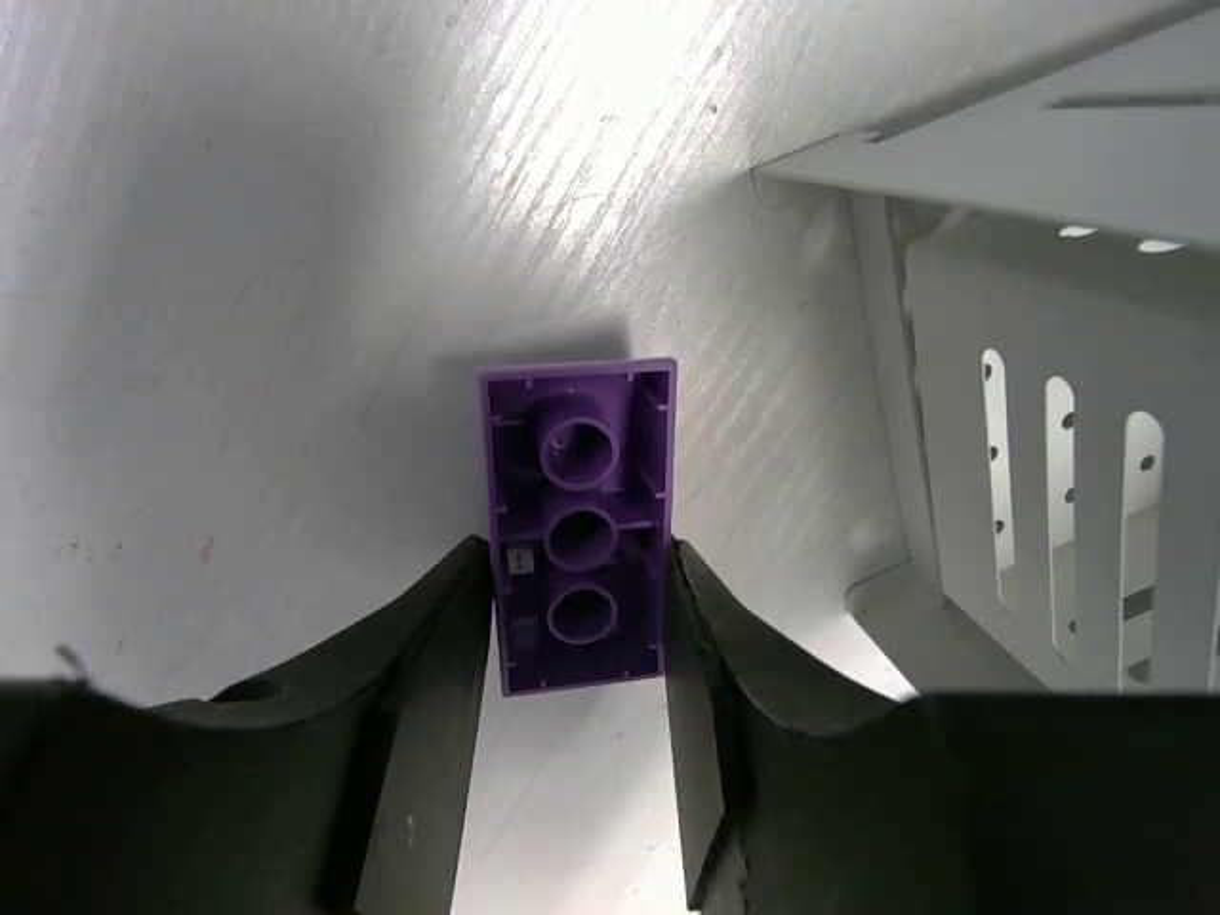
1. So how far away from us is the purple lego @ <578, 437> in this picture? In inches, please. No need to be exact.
about 5 inches
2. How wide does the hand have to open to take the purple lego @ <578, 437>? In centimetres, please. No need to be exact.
about 3 centimetres
